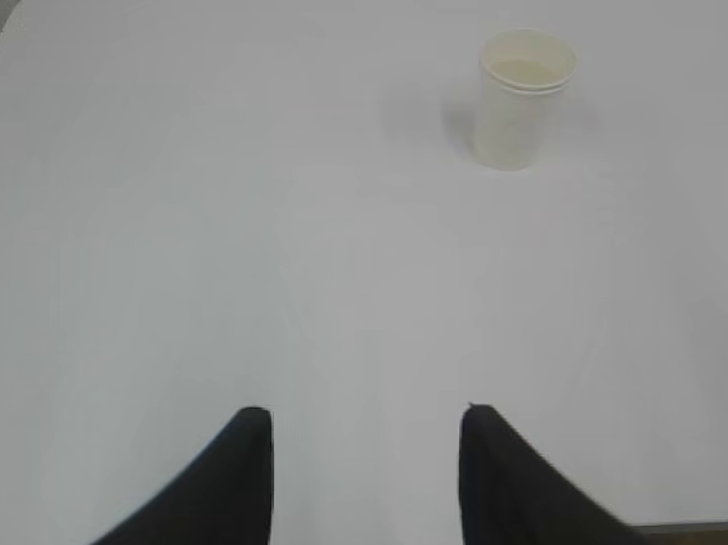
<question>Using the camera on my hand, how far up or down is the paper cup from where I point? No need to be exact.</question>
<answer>According to the wrist camera, the paper cup sits relative to the claw's center line at 2 inches up.</answer>
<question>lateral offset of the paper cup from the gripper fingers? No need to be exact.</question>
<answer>The left-right offset of the paper cup with respect to the end effector is 5 inches to the right.</answer>
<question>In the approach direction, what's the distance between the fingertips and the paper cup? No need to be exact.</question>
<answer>The forward distance from the fingertips along the tool axis to the paper cup is 16 inches.</answer>
